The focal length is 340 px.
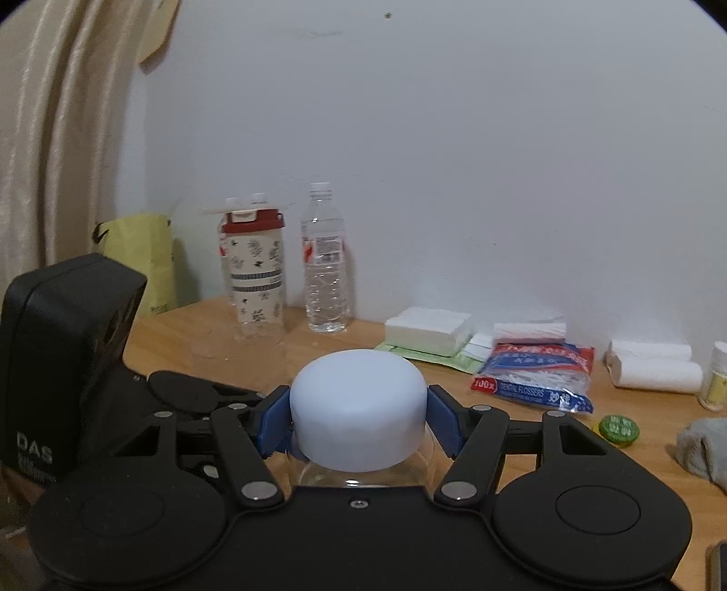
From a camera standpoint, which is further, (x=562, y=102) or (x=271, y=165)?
(x=271, y=165)

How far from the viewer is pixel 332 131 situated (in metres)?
0.496

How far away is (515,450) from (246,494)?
7.3 centimetres

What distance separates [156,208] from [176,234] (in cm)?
17.2

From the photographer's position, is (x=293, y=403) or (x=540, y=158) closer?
(x=293, y=403)

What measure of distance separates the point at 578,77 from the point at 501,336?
359mm

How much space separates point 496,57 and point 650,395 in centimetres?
45.8

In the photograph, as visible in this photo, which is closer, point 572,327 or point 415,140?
point 572,327

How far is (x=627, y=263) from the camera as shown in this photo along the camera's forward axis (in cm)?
31.9

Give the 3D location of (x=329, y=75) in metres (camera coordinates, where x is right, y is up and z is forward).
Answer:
(-0.057, 0.407, 0.466)

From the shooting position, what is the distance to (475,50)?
1.104 feet

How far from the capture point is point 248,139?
1.982 ft

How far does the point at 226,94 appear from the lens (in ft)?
1.999

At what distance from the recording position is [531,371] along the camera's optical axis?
310 mm

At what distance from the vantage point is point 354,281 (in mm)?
556

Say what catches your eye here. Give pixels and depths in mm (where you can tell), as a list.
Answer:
- water bottle (326,259)
- green cap (619,428): 221 mm
- tissue pack (427,334): 414 mm
- dental flosser bag (536,375): 300 mm

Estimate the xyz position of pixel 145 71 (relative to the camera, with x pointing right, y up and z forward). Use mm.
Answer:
(-805, 907, 805)

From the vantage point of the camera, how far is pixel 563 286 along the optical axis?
37.6 centimetres
